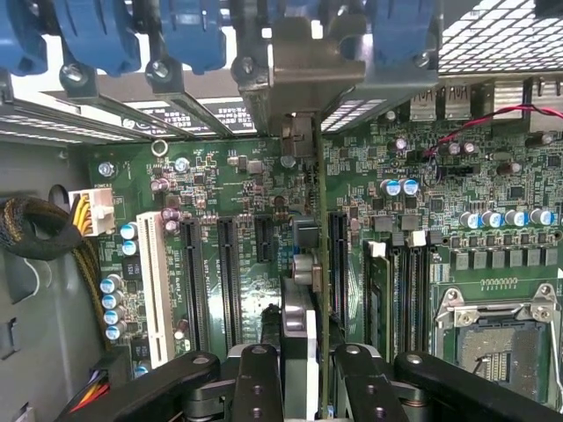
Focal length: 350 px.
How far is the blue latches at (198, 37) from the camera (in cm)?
6.9
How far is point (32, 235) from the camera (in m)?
0.13
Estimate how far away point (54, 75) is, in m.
0.08
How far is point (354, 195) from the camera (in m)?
0.19
